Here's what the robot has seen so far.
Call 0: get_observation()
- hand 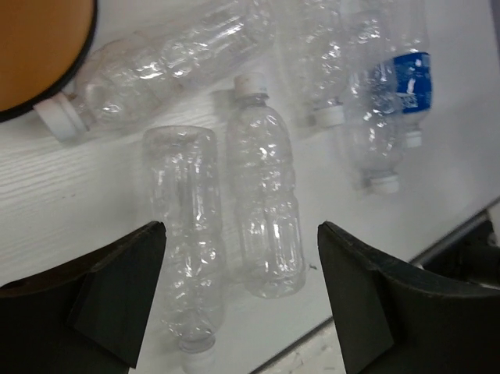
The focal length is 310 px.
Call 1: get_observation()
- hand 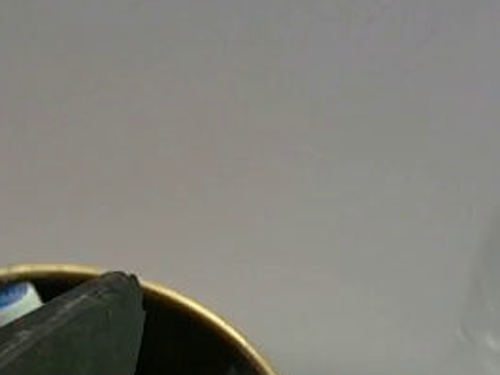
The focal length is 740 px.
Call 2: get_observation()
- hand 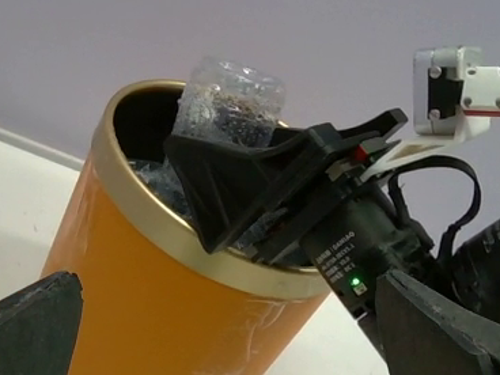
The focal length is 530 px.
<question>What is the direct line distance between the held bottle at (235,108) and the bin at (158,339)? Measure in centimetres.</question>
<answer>The bin at (158,339) lies at a distance from the held bottle at (235,108) of about 16.8cm.</answer>
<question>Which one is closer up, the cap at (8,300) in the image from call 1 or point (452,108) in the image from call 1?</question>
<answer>From the camera's viewpoint, the closer of the cap at (8,300) in the image from call 1 and point (452,108) in the image from call 1 is the cap at (8,300) in the image from call 1.</answer>
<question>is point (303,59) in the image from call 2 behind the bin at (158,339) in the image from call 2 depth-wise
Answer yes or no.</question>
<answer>Yes</answer>
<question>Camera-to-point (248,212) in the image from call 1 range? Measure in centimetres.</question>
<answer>Relative to the camera, point (248,212) in the image from call 1 sits at a depth of 71.1cm.</answer>
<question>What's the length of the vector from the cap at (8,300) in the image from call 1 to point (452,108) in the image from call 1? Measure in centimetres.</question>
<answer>In the real scene, the cap at (8,300) in the image from call 1 and point (452,108) in the image from call 1 are separated by 42.9cm, point to point.</answer>
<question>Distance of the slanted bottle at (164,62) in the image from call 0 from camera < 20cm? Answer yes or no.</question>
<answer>No</answer>
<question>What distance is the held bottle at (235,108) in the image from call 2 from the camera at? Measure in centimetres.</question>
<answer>Relative to the camera, the held bottle at (235,108) in the image from call 2 sits at a depth of 31.9cm.</answer>
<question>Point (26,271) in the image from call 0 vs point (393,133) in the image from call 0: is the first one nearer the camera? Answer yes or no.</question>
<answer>Yes</answer>
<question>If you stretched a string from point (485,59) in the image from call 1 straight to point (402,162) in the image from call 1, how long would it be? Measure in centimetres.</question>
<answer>The direct distance between point (485,59) in the image from call 1 and point (402,162) in the image from call 1 works out to 12.6cm.</answer>
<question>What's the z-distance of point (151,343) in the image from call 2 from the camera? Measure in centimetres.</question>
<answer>Point (151,343) in the image from call 2 sits 36.7cm from the camera.</answer>
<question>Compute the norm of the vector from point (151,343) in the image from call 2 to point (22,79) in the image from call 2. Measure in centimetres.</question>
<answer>Point (151,343) in the image from call 2 and point (22,79) in the image from call 2 are 48.0cm apart.</answer>
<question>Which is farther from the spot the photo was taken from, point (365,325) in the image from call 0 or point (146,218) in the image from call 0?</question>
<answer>Out of point (365,325) in the image from call 0 and point (146,218) in the image from call 0, the one further from the camera is point (146,218) in the image from call 0.</answer>
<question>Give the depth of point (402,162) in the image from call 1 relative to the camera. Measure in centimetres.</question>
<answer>Along the camera's viewing axis, point (402,162) in the image from call 1 is 70.1cm out.</answer>
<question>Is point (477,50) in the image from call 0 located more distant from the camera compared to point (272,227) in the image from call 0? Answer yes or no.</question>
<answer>Yes</answer>
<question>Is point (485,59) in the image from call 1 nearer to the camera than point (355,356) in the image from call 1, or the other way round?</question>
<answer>Looking at point (355,356) in the image from call 1 and point (485,59) in the image from call 1, the camera sits closer to point (485,59) in the image from call 1.</answer>
